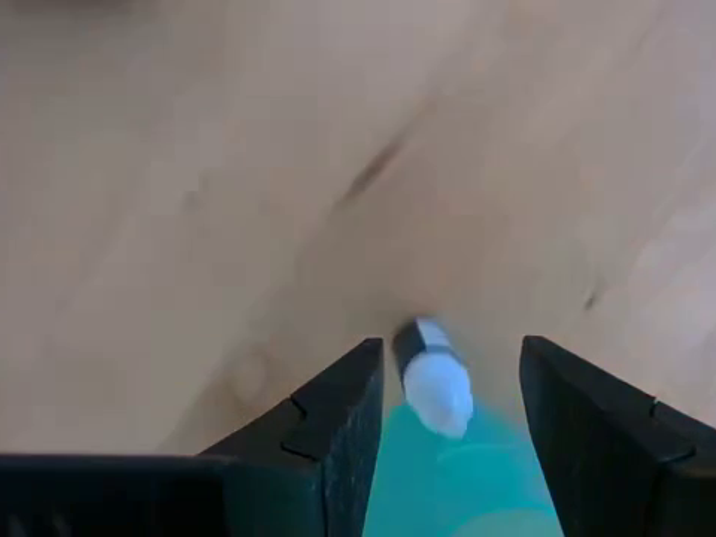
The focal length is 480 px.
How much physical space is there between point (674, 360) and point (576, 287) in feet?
0.175

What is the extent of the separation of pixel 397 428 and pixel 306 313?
0.049 metres

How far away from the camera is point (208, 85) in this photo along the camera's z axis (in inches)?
5.16

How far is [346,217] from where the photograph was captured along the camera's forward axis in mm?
144

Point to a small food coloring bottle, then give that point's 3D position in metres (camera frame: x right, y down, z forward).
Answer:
(433, 396), at (0.020, 0.034, 0.126)

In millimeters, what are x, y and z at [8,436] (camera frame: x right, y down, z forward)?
(-104, 50, 150)

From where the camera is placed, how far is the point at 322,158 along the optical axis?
0.139 meters

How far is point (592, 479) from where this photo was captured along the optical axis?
6.8 centimetres

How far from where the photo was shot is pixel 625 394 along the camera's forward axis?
0.071m

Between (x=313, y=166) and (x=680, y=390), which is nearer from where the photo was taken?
(x=313, y=166)

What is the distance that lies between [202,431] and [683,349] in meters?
0.171

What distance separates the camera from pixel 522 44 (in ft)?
0.445

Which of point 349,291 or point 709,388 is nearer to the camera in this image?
point 349,291

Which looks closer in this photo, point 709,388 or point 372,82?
point 372,82

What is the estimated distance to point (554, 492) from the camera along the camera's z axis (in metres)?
0.082

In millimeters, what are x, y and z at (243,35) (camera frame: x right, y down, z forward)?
(-30, -61, 129)

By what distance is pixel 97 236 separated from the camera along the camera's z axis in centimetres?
13.8

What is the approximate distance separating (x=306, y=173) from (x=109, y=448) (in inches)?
4.15
